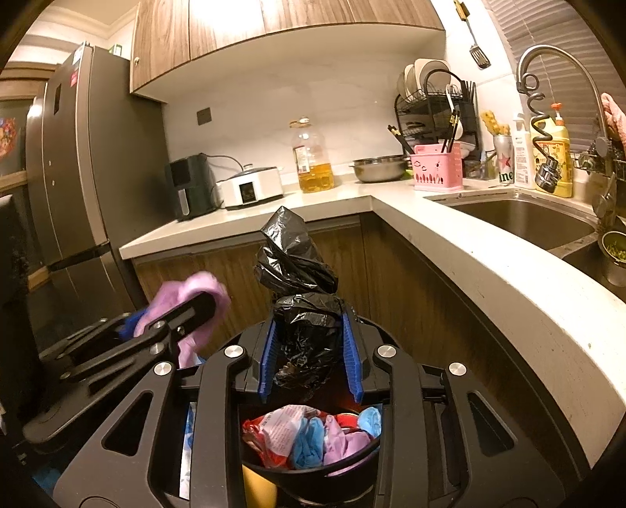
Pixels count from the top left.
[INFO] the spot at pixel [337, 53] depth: 94.8 centimeters.
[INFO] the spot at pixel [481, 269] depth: 18.2 centimeters.
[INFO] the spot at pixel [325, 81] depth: 103.6 centimeters.
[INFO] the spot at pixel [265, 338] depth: 8.8 centimeters.
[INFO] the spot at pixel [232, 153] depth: 116.1 centimeters.
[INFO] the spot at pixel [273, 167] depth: 97.9 centimeters.
